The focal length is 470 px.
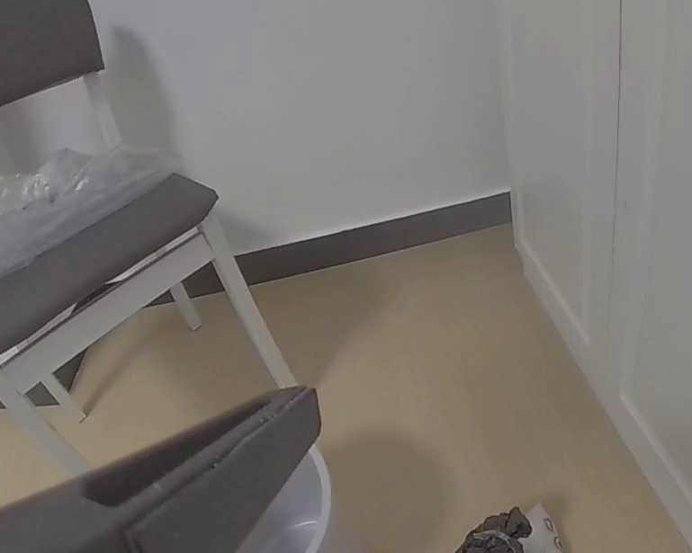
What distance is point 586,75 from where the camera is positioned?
402 mm

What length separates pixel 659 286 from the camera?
383mm

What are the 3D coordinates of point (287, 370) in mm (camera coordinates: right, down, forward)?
(-104, 164, 859)

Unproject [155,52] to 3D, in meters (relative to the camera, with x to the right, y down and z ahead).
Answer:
(-0.406, -0.413, 0.881)

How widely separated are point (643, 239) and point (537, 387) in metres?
0.460

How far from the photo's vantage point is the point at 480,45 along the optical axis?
0.861 meters

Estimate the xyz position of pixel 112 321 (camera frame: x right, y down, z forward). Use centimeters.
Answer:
(-29.5, 6.4, 60.4)

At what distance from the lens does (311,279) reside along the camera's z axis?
3.896 feet

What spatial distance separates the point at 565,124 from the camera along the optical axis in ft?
1.610

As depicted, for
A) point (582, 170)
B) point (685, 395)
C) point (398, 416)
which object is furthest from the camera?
point (398, 416)

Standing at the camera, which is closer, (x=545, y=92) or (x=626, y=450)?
(x=545, y=92)

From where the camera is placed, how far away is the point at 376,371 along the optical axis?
3.018ft

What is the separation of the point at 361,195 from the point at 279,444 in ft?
3.342

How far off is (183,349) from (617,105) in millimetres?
1023

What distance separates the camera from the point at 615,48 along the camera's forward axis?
326mm

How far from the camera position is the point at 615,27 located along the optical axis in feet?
1.035

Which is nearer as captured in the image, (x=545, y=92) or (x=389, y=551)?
(x=545, y=92)

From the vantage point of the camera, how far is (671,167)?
303 mm

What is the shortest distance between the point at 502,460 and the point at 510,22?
0.678 meters

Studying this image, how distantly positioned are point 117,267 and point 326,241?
64.0 cm

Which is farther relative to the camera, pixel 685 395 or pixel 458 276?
pixel 458 276

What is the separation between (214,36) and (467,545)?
3.032 ft

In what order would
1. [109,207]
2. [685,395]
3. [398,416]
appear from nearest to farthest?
[685,395]
[109,207]
[398,416]
